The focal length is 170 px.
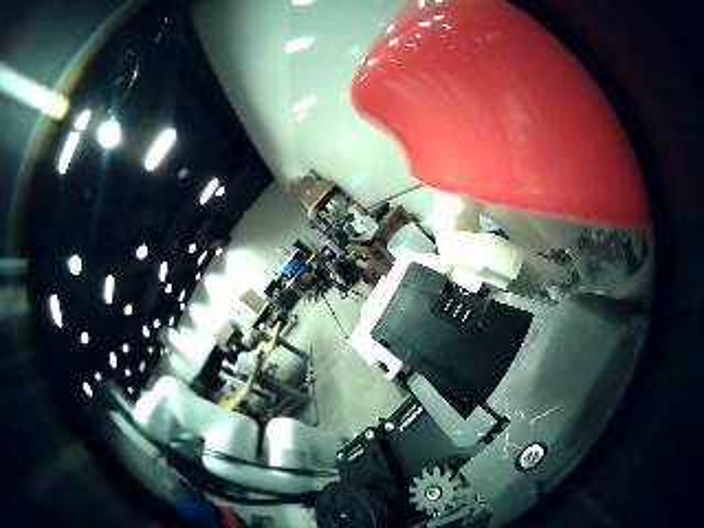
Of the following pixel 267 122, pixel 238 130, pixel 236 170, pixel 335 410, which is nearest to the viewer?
pixel 335 410

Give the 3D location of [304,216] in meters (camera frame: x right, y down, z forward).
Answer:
(-1.609, -1.595, 5.773)

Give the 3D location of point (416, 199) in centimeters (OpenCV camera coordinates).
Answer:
(53.7, -49.4, 122.7)

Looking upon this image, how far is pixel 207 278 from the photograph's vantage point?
501.9cm

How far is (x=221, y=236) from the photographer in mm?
5090

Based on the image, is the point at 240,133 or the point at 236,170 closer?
the point at 240,133

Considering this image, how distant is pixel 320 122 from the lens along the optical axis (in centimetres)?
118.9

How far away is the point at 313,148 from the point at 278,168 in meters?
2.854

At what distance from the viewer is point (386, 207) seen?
1.524 metres

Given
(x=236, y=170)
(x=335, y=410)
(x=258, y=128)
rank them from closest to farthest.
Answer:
1. (x=335, y=410)
2. (x=258, y=128)
3. (x=236, y=170)

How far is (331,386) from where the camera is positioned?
65.57 inches

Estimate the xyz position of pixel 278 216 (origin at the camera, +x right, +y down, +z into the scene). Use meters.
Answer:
(-2.575, -1.606, 5.648)

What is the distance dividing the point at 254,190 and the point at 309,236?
8.691 feet

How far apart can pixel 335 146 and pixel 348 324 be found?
2.248 metres

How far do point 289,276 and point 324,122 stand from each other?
4.280m

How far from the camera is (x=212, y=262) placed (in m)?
5.113

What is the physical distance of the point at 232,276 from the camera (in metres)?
5.217

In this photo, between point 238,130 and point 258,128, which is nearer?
point 258,128

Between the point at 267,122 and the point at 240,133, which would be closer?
the point at 267,122

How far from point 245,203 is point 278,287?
326.7 centimetres

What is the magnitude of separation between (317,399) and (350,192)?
262.2 cm

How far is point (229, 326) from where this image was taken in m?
4.660

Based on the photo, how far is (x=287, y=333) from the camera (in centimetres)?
428.2
